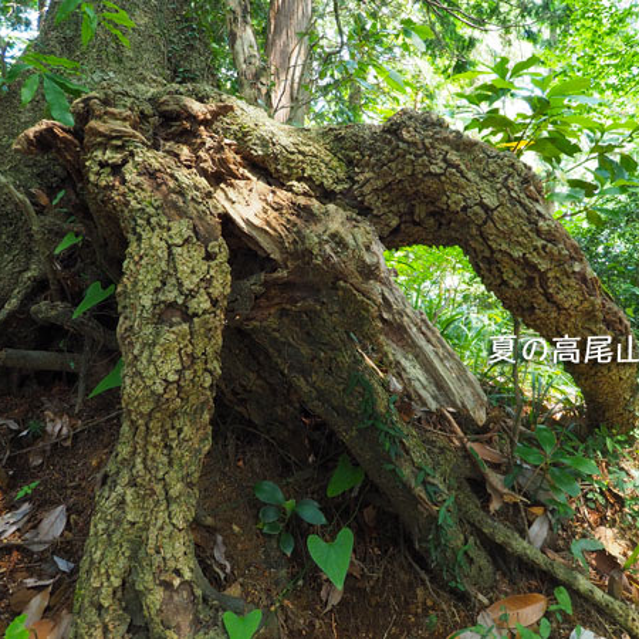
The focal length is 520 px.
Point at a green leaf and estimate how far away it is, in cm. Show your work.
Position in the image: (332, 555)
Edges: (320, 537), (341, 590)
Apparent size = √((341 − 320)² + (590 − 537)²) = 57 px
Real size ≈ 9.7 cm
Distance from the camera = focal length × real size ÷ apparent size = 520 × 9.7 ÷ 57 = 88.5 cm
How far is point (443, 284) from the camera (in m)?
2.232
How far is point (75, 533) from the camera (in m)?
0.903
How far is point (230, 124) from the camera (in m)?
0.919
